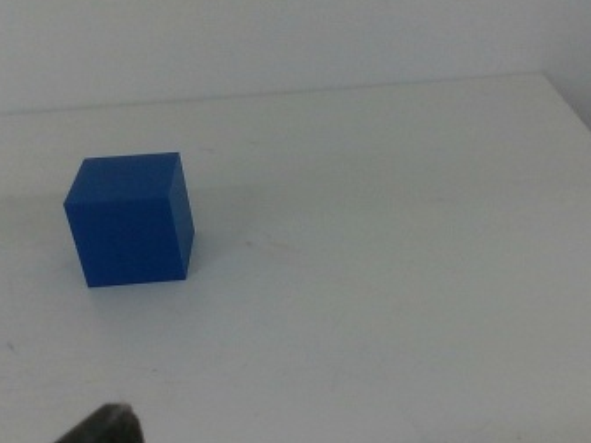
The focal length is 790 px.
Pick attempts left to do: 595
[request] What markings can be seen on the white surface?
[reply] The white surface has a few small, faint smudges and scuff marks.
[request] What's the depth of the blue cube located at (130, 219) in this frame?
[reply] Approximately 0.396 metres.
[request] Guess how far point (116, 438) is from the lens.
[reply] Approximately 0.104 metres.
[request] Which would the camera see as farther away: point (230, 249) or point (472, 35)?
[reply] Point (472, 35).
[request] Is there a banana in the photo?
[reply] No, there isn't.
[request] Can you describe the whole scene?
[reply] A solid blue cube sits on a plain white surface, toward the left side of the view. Pale walls rise behind the surface and at the right, and part of a dark object shows at the bottom left edge. The rest of the surface is mostly empty.
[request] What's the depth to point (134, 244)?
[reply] Approximately 0.404 metres.
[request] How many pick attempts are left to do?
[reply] 595 pick attempts
